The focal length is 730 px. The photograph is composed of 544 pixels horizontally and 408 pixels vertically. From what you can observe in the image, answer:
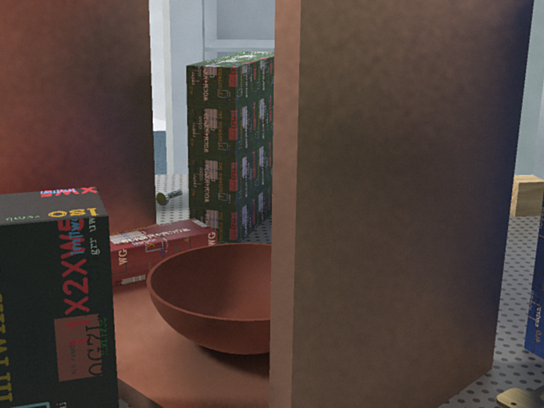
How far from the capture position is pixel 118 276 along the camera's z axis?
2.272ft

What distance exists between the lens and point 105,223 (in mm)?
414

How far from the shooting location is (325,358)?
0.421m

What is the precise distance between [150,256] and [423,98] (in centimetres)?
35.8

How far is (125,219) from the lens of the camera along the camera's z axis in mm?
839

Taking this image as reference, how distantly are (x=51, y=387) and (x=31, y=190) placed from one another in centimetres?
35.5

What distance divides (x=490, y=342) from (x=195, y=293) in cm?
24.6

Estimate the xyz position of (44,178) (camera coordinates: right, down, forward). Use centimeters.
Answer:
(-23.5, -2.6, 75.1)

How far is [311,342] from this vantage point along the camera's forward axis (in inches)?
16.05

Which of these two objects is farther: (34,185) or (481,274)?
(34,185)

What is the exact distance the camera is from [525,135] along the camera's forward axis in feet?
5.720

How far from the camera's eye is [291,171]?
37.0 cm

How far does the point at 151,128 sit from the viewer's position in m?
0.839

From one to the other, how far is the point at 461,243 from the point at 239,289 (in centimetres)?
22.2

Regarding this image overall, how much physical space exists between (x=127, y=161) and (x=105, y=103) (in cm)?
7.3

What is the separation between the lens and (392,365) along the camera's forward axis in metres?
0.478

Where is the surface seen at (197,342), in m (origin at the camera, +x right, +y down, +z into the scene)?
(-0.056, 0.104, 0.551)

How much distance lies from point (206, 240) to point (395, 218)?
0.328 m

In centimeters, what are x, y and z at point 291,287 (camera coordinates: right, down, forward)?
(1.0, 4.4, 38.7)
